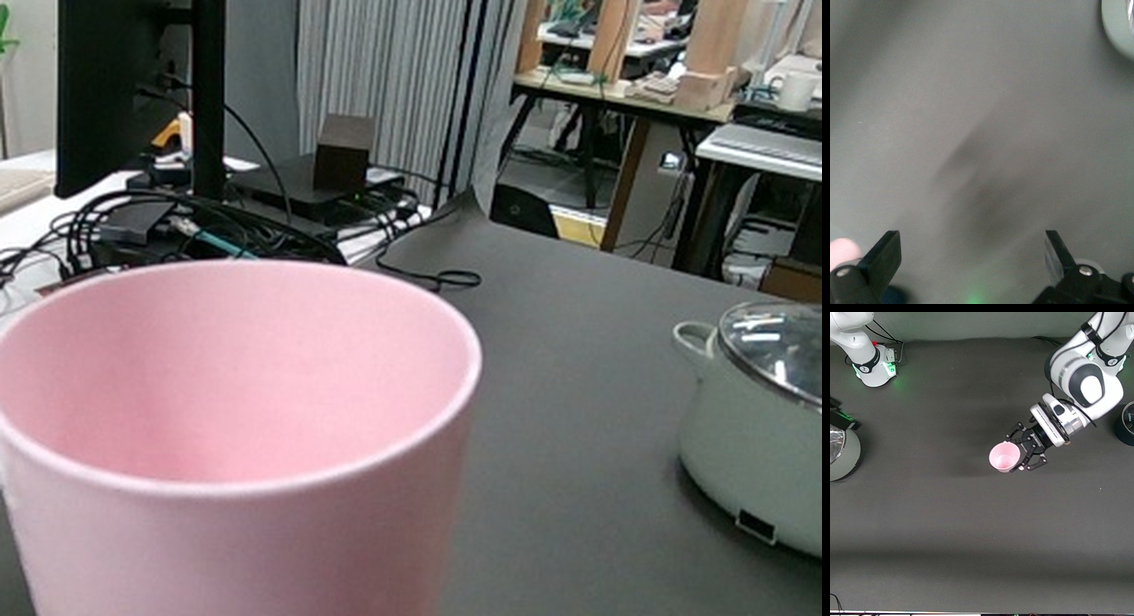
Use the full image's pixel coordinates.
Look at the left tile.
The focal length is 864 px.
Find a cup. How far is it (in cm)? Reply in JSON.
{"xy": [234, 539], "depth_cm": 9.3}
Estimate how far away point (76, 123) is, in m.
0.87
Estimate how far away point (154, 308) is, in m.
0.15
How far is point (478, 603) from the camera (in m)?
0.62
